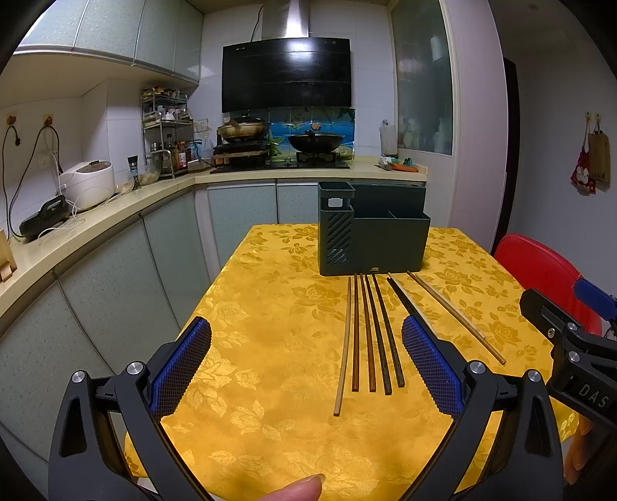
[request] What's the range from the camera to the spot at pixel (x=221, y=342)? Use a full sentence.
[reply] The depth of the spot at pixel (x=221, y=342) is 28.9 cm.
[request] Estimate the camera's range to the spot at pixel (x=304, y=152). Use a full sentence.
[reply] The camera is separated from the spot at pixel (x=304, y=152) by 127.4 cm.
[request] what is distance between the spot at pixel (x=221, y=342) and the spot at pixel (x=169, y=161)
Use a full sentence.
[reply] The distance separating the spot at pixel (x=221, y=342) and the spot at pixel (x=169, y=161) is roughly 124.5 cm.
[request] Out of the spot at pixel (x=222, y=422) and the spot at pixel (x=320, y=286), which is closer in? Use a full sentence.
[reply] Between the spot at pixel (x=222, y=422) and the spot at pixel (x=320, y=286), the lens is nearest to the spot at pixel (x=222, y=422).
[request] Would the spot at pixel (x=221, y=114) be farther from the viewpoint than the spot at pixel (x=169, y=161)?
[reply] yes
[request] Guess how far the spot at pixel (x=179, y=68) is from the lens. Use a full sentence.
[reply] From where the picture was taken, the spot at pixel (x=179, y=68) is about 98.9 cm away.
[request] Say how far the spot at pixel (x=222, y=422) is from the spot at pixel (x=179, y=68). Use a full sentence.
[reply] The spot at pixel (x=222, y=422) and the spot at pixel (x=179, y=68) are 171.0 cm apart.
